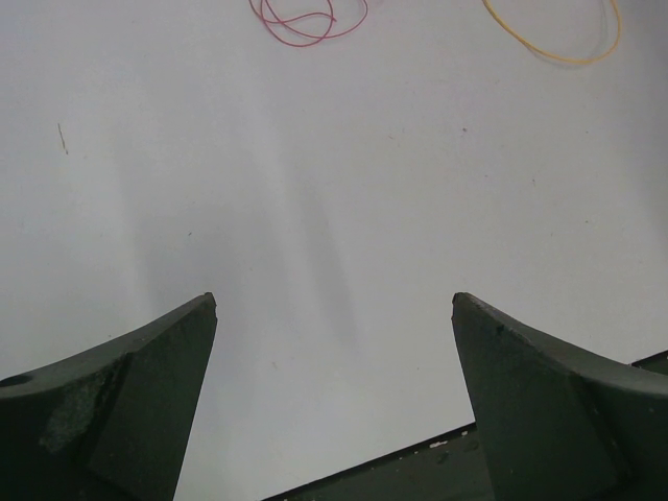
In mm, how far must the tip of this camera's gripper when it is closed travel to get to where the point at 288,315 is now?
187

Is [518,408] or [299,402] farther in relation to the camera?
[299,402]

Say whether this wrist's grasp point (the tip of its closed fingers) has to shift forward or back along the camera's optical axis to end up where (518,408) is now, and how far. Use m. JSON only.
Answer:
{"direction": "back", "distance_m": 0.053}

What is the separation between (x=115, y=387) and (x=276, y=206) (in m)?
0.264

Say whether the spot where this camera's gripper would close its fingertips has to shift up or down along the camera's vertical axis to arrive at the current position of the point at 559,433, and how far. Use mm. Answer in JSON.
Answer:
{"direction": "down", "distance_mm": 17}

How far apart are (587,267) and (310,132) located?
11.07 inches

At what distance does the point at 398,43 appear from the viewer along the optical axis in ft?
1.217

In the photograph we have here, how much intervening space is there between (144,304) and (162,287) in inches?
0.71

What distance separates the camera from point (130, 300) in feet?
1.028

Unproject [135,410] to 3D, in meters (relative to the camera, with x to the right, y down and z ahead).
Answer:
(-0.045, 0.035, 0.090)

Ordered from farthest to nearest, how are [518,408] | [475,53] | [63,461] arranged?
[475,53] > [518,408] > [63,461]

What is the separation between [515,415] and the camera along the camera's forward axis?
0.098 m

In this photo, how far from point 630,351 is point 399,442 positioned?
0.764ft

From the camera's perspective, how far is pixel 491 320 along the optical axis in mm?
114

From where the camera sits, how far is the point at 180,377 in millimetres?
115

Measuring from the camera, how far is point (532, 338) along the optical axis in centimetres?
9.9

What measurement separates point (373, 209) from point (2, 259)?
0.948 feet

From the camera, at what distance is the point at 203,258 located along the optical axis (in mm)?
325

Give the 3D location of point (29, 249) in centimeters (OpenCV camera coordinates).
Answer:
(-23.4, -0.3, 30.6)

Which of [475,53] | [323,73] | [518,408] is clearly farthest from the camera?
[475,53]

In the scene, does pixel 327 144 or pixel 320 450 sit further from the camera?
pixel 327 144

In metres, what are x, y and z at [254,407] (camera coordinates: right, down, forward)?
(-0.065, 0.120, 0.318)

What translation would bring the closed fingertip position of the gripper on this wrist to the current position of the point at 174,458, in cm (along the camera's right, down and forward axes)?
(-4.3, 3.9, -3.7)

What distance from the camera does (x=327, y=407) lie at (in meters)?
0.327

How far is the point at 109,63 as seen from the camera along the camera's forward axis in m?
0.331

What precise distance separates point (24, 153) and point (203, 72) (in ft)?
0.500

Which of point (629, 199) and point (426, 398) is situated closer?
point (426, 398)
